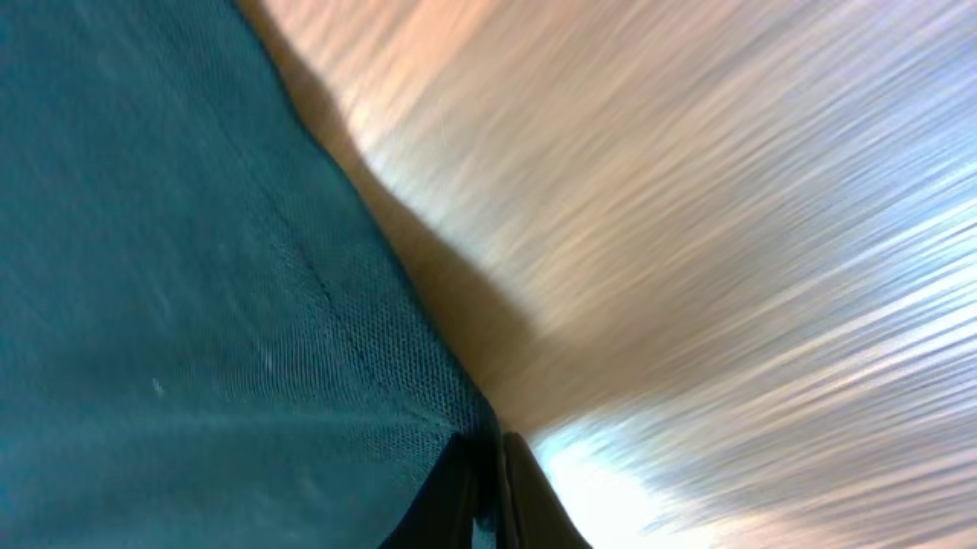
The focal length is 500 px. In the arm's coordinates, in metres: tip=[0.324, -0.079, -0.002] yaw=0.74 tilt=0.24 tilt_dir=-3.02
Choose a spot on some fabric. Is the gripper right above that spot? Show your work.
Fabric: pixel (238, 395)
Where the gripper would land: (491, 427)
Error right in the image ≈ -0.064 m
Error up in the image ≈ -0.003 m
Image right, in the arm's axes = (cos(yaw), sin(yaw)) = (cos(0.74), sin(0.74)) = (0.738, 0.674)
Image up, in the arm's axes = (-sin(yaw), cos(yaw)) = (-0.674, 0.738)
Move = error right × image right + error up × image up = -0.064 × (0.738, 0.674) + (-0.003) × (-0.674, 0.738) = (-0.045, -0.045) m
Target = tip + move = (0.324, -0.079) + (-0.045, -0.045) = (0.279, -0.124) m
Distance to move = √((-0.045)² + (-0.045)²) = 0.064 m
Lined up (within 0.02 m)? 0.064 ≥ 0.02, so no
